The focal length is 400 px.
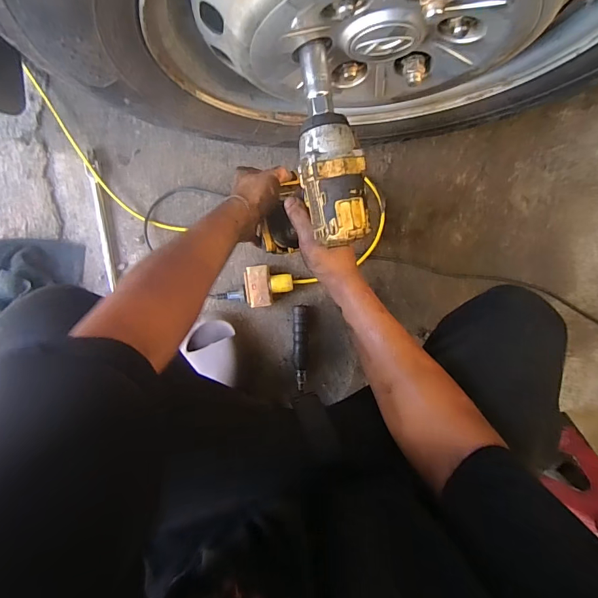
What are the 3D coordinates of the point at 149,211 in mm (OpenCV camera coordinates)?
(-282, -164, 745)

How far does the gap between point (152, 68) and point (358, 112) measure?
0.301 metres

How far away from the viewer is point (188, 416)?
14.75 inches

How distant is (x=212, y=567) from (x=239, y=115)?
512 mm

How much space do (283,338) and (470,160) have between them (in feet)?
1.675

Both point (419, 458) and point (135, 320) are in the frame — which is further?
point (419, 458)

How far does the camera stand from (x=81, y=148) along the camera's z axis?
718mm

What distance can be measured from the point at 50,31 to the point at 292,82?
0.228 metres

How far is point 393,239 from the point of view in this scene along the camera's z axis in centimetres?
77.9

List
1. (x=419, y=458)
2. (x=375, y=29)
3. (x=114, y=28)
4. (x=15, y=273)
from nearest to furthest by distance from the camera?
(x=114, y=28) → (x=375, y=29) → (x=419, y=458) → (x=15, y=273)

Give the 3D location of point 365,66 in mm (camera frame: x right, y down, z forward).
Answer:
(75, -262, 445)

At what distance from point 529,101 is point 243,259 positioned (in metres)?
0.510

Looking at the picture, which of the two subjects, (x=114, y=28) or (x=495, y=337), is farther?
(x=495, y=337)

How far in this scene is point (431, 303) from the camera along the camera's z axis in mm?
794

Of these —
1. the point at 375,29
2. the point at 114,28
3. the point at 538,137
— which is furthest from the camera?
the point at 538,137

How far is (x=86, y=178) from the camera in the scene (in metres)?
0.733

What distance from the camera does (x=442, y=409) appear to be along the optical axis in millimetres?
392

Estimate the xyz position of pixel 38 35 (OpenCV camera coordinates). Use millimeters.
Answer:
(-201, -204, 305)

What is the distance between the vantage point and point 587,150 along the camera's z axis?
0.800 m

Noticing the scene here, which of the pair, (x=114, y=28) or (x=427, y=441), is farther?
(x=427, y=441)

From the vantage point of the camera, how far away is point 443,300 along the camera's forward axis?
795mm

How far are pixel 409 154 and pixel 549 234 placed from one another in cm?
33.1

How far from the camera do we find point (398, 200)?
0.774 metres
